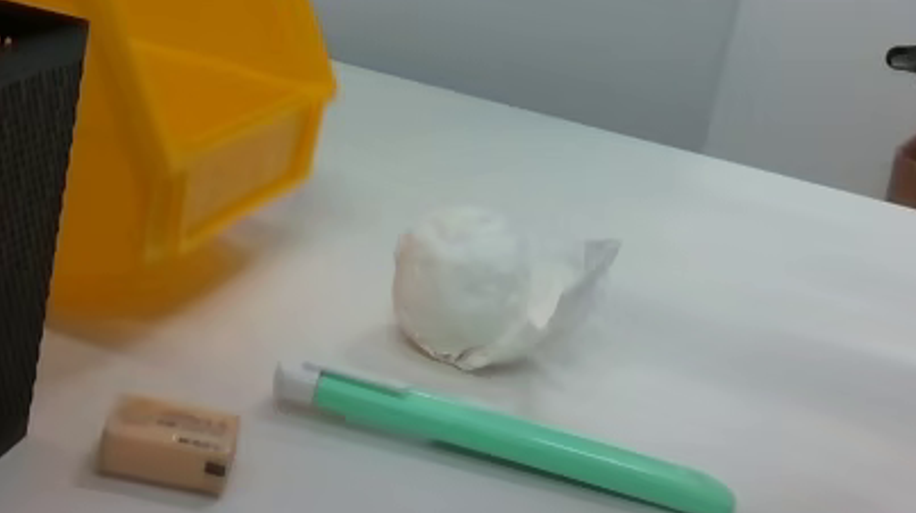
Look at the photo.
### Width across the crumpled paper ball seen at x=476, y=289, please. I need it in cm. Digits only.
5.6

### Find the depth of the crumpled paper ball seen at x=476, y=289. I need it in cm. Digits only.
41.9

